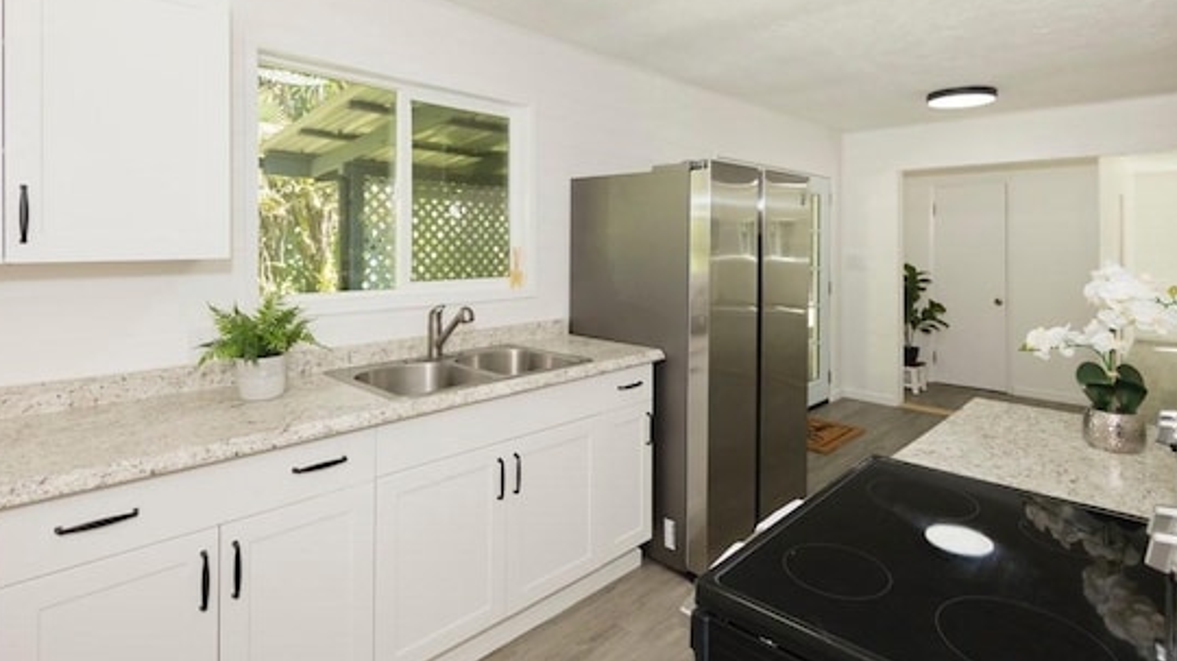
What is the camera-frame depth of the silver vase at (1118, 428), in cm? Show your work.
Opposite edges: (1083, 428), (1146, 436)
Physical span across the line of sight: about 16.2 cm
Apparent span = sqrt((1146 - 1083)^2 + (436 - 428)^2) = 64 px
Focal length: about 610 px
Depth = focal length * physical span / apparent span = 610 * 16.2 / 64 = 154.4 cm
